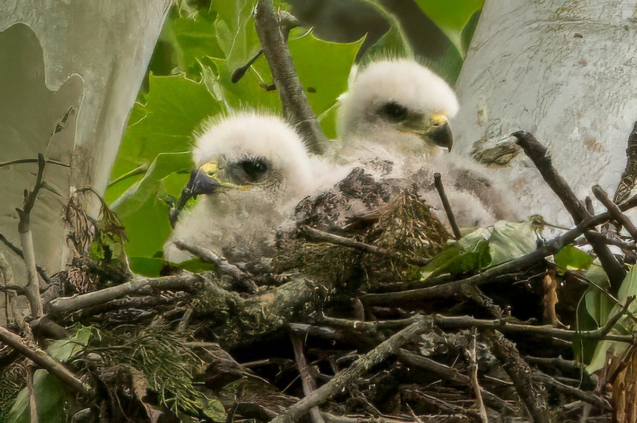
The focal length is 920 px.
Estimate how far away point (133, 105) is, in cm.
56.9
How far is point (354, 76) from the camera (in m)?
0.553
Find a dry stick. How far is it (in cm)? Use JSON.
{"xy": [29, 241], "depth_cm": 52.9}
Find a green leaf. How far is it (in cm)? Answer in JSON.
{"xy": [160, 124], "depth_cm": 55.8}
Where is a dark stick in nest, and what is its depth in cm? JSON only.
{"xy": [446, 206], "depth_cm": 51.1}
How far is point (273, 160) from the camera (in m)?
0.546
